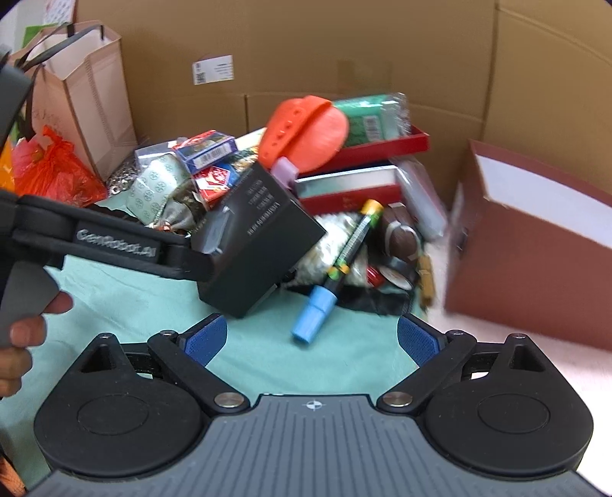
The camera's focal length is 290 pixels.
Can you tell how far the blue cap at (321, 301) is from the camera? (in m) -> Roughly 0.206 m.
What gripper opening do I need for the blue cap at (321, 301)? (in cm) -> Roughly 1.8 cm.
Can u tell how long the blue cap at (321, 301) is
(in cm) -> Roughly 4.2 cm.
